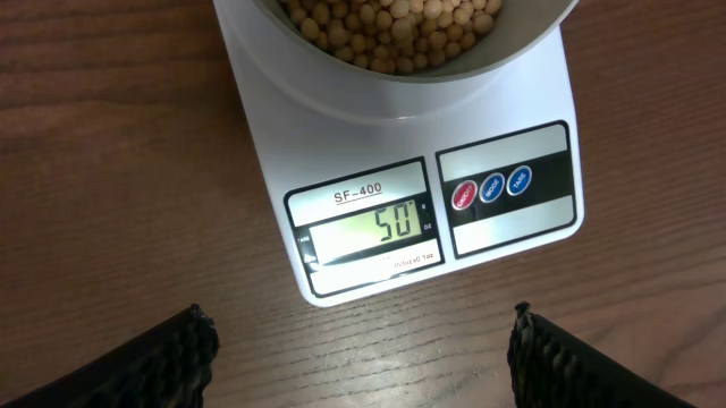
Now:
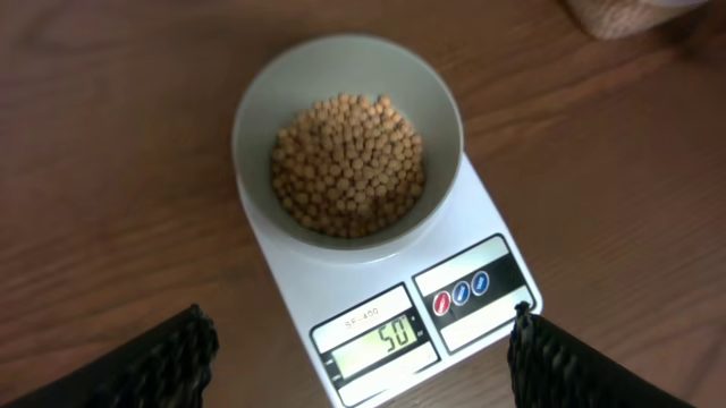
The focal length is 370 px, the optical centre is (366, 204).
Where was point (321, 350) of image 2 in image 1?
[296, 223]
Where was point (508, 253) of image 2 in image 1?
[566, 150]
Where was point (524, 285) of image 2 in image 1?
[571, 195]
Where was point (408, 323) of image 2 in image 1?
[416, 211]
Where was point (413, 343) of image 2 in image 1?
[415, 237]
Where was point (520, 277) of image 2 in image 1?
[569, 183]
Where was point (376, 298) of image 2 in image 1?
[381, 171]
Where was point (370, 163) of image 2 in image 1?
out of view
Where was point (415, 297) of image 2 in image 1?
[433, 180]
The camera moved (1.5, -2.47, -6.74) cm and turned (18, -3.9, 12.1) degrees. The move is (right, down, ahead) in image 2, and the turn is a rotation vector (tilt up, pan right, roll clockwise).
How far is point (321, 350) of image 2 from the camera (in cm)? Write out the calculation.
Match in image 1: (296, 223)
Lens distortion: small
Without the rotation = (296, 223) rotated by (-18, 3.9, -12.1) degrees = (336, 357)
Parallax in x = 336 − 321 = 15 px
Pixels from centre = 336 − 366 = -30 px
Depth = (focal length × move right − pixels from centre × move ahead) / parallax = (370 × 1.5 − (-30) × (-6.74)) / 15 = (555 − 202.2) / 15 = 352.8 / 15 = 23.5 cm
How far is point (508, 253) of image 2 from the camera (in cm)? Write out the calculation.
Match in image 1: (566, 150)
Lens distortion: small
Without the rotation = (566, 150) rotated by (-18, 3.9, -12.1) degrees = (593, 222)
Parallax in x = 593 − 508 = 85 px
Pixels from centre = 593 − 366 = 227 px
Depth = (focal length × move right − pixels from centre × move ahead) / parallax = (370 × 1.5 − 227 × (-6.74)) / 85 = (555 − (-1529.98)) / 85 = 2084.98 / 85 = 24.5 cm
